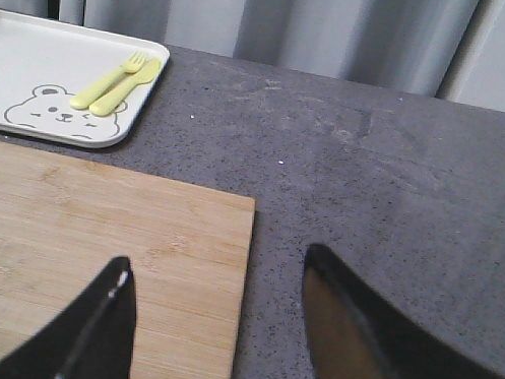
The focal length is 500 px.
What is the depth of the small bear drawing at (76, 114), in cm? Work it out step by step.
Actual size ≈ 10.5 cm
Opposite edges: (22, 101), (118, 125)
Size in the image = √((118 − 22)² + (125 − 101)²) = 99 px
Distance = focal length × actual size / size in the image = 500 × 10.5 / 99 = 53.0 cm
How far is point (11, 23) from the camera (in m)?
0.689
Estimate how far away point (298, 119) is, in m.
0.606
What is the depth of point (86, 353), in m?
0.075
